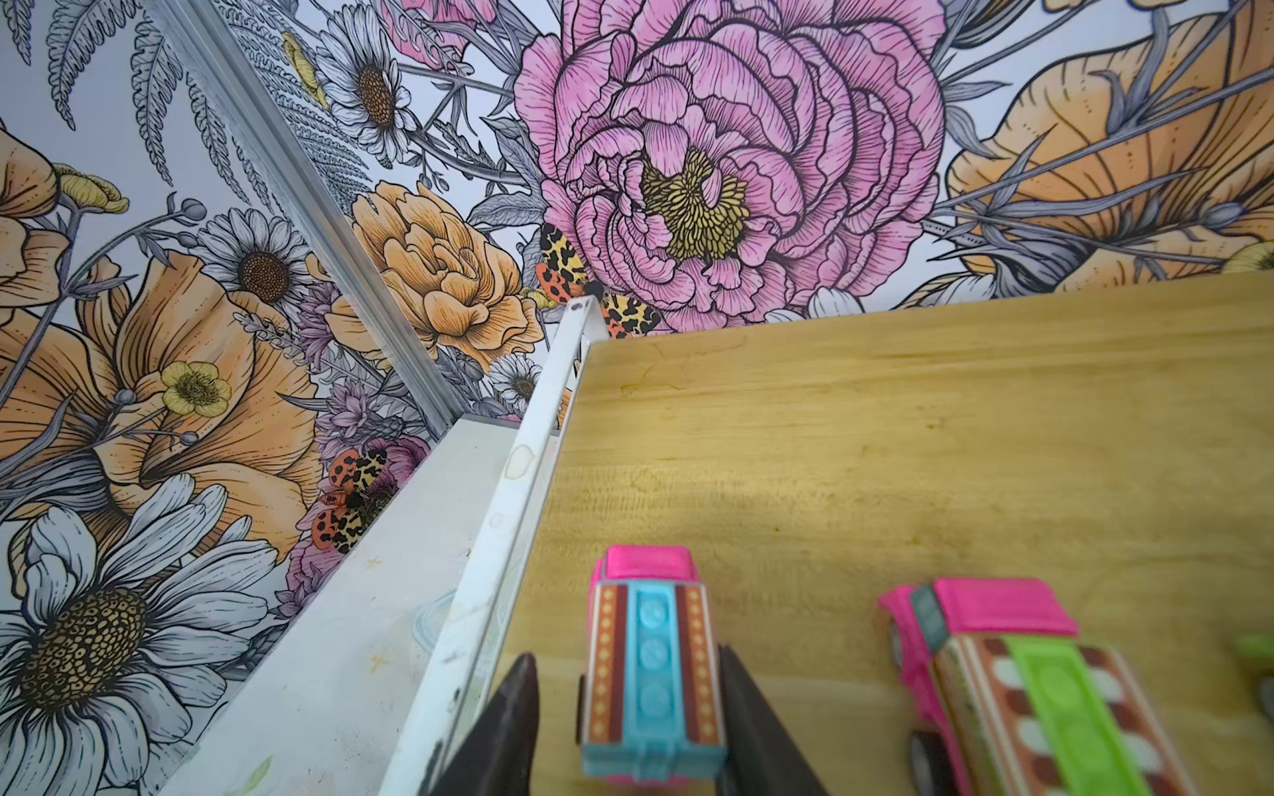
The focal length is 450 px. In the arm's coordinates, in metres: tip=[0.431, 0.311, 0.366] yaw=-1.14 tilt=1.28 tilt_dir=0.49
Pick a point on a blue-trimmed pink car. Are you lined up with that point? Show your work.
Blue-trimmed pink car: pixel (651, 641)
Going straight down, the gripper lands at: (620, 676)
Gap right in the picture ≈ 0.008 m
Gap up in the picture ≈ 0.003 m
Picture right, in the arm's axes = (cos(yaw), sin(yaw)) = (cos(-1.14), sin(-1.14)) = (0.418, -0.909)
Picture up, in the arm's axes = (-sin(yaw), cos(yaw)) = (0.909, 0.418)
Move = gap right · picture right + gap up · picture up = 0.008 · (0.418, -0.909) + 0.003 · (0.909, 0.418) = (0.006, -0.006) m
Target = tip + move = (0.431, 0.311) + (0.006, -0.006) = (0.437, 0.305) m
Distance to move = √(0.006² + (-0.006)²) = 0.008 m
Lined up (within 0.02 m)? 0.008 < 0.02, so yes
